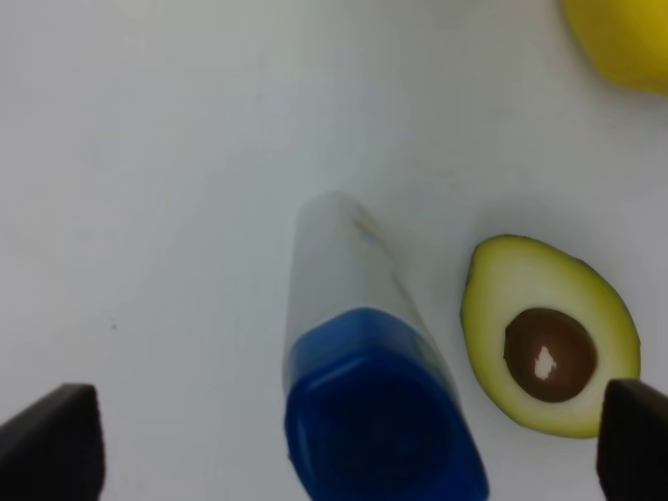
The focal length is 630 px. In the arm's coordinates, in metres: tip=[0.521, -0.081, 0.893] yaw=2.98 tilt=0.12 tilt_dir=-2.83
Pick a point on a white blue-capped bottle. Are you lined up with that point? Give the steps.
White blue-capped bottle: at (377, 430)
Where the gripper would land: (358, 416)
Error right in the picture ≈ 0.003 m
Error up in the picture ≈ -0.001 m
Picture right, in the arm's axes = (cos(yaw), sin(yaw)) = (cos(2.98), sin(2.98)) = (-0.987, 0.161)
Picture up, in the arm's axes = (-sin(yaw), cos(yaw)) = (-0.161, -0.987)
Move = error right * picture right + error up * picture up = 0.003 * (-0.987, 0.161) + (-0.001) * (-0.161, -0.987) = (-0.003, 0.001) m
New position = tip + move = (0.521, -0.081) + (-0.003, 0.001) = (0.518, -0.080) m
Distance to move = sqrt((-0.003)^2 + 0.001^2) = 0.003 m
Lined up (within 0.02 m)? 0.003 < 0.02, so yes
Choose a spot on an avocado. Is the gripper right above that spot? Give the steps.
Avocado: at (550, 333)
Where the gripper would land: (358, 416)
Error right in the picture ≈ 0.092 m
Error up in the picture ≈ -0.042 m, ignoring height (the point only appears above the landing spot because of the viewpoint)
Picture right, in the arm's axes = (cos(yaw), sin(yaw)) = (cos(2.98), sin(2.98)) = (-0.987, 0.161)
Picture up, in the arm's axes = (-sin(yaw), cos(yaw)) = (-0.161, -0.987)
Move = error right * picture right + error up * picture up = 0.092 * (-0.987, 0.161) + (-0.042) * (-0.161, -0.987) = (-0.084, 0.056) m
New position = tip + move = (0.521, -0.081) + (-0.084, 0.056) = (0.437, -0.025) m
Distance to move = sqrt((-0.084)^2 + 0.056^2) = 0.101 m
Lined up (within 0.02 m)? 0.101 >= 0.02, so no
